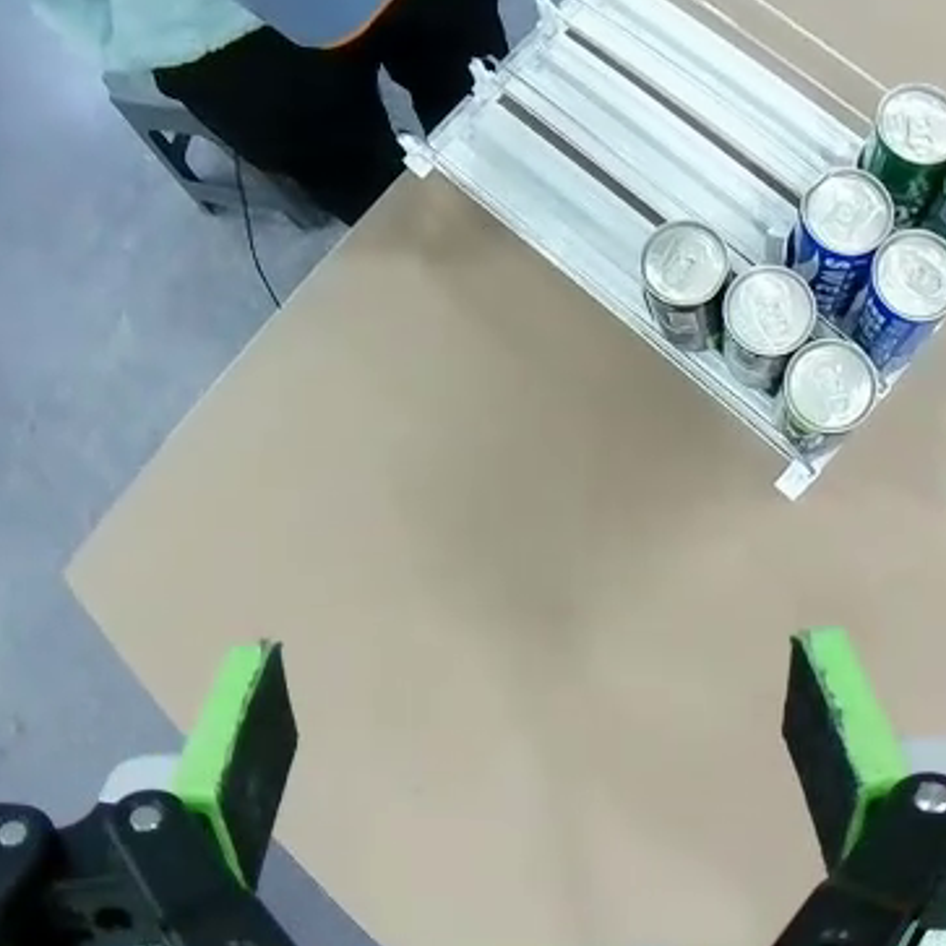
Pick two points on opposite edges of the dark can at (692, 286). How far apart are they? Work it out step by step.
Actual span ≈ 4.6 cm
Edge pixels: (645, 286), (725, 286)
Span in pixels = 725 - 645 = 80 px
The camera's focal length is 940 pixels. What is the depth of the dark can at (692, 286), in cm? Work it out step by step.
Distance = focal length · actual span / span in pixels = 940 · 4.6 / 80 = 54.0 cm
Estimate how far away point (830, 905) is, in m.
0.081
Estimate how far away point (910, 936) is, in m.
0.078
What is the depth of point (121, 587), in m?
0.674
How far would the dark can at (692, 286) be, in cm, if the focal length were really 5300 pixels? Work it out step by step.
Distance = focal length · actual span / span in pixels = 5300 · 4.6 / 80 = 304.7 cm
